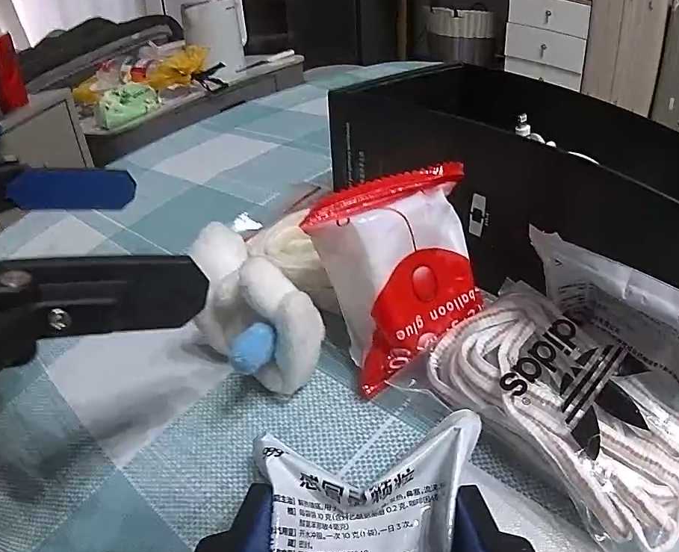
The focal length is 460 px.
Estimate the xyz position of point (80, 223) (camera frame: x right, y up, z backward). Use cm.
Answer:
(-17.9, 4.6, -28.3)

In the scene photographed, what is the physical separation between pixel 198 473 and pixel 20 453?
0.083 meters

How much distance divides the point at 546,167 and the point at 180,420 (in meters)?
0.156

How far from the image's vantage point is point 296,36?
2.350 meters

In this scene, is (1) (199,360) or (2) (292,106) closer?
(1) (199,360)

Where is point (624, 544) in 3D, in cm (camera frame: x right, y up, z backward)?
(8.7, -7.6, -10.0)

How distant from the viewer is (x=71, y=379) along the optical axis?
17.0 centimetres

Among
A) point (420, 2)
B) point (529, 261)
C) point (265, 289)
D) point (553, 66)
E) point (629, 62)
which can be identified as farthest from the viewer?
point (420, 2)

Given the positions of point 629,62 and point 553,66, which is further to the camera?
point 553,66

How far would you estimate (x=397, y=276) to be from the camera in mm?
141

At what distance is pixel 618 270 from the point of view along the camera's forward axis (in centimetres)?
11.4

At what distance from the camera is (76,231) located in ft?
0.902

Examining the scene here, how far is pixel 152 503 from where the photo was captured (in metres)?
0.124

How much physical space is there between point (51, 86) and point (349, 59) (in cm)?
142.7

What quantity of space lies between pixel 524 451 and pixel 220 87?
1006 mm

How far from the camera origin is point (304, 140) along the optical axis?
35.1 cm

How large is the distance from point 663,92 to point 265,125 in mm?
1716

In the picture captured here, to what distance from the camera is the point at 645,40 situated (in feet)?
4.232

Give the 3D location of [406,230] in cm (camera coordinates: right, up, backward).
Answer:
(2.1, 1.5, -14.3)

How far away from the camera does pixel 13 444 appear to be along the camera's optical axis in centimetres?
14.4

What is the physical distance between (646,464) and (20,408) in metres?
0.234

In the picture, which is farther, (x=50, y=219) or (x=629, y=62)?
(x=629, y=62)

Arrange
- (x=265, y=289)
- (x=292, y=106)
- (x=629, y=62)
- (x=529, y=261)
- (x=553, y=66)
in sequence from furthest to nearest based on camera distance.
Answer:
(x=553, y=66), (x=629, y=62), (x=292, y=106), (x=529, y=261), (x=265, y=289)
